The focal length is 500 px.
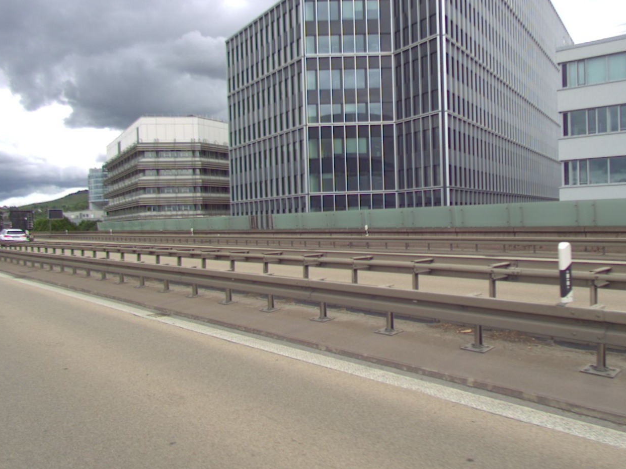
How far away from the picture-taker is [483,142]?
66137 millimetres

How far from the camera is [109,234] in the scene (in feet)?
202

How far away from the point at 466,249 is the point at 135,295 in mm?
16056

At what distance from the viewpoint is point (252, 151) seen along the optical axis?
75.2 meters

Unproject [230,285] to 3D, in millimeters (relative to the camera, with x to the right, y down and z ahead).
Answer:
(-1388, 840, 8765)

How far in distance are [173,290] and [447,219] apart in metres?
15.4

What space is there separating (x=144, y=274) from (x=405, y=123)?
174 ft

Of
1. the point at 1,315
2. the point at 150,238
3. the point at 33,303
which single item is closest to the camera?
the point at 1,315

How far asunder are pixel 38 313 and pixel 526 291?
922 cm

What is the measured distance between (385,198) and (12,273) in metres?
47.5

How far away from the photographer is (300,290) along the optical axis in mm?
7476

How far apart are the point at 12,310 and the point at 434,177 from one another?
50902 millimetres

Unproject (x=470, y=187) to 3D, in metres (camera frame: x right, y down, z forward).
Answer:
(20.06, -5.80, 62.30)

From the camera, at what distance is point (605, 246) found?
1723 cm

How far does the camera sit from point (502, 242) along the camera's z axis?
2029cm

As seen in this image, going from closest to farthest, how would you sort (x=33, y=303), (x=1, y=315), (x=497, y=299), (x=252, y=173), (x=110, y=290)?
1. (x=497, y=299)
2. (x=1, y=315)
3. (x=33, y=303)
4. (x=110, y=290)
5. (x=252, y=173)

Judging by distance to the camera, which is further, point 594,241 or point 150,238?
point 150,238

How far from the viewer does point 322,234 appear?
30.9m

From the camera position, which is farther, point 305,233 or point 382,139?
point 382,139

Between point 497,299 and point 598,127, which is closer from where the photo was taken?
point 497,299

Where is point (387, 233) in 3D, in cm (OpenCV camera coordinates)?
(402, -4, 2676)

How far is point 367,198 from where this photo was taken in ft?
205

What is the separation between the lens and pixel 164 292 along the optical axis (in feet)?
38.8
